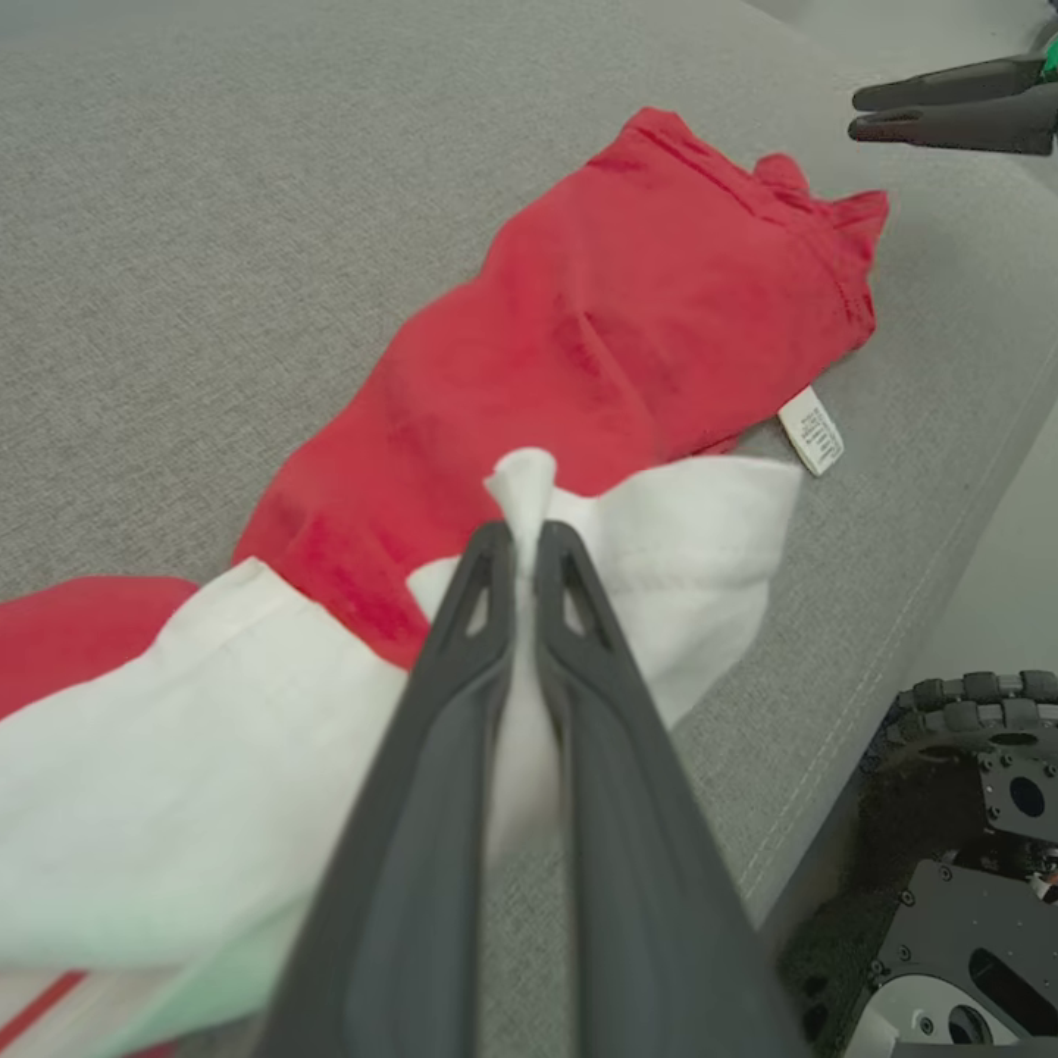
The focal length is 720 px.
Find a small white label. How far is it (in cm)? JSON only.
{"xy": [814, 435], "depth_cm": 29.2}
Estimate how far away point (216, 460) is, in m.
0.214
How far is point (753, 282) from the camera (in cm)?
29.6
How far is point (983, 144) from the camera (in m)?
0.307
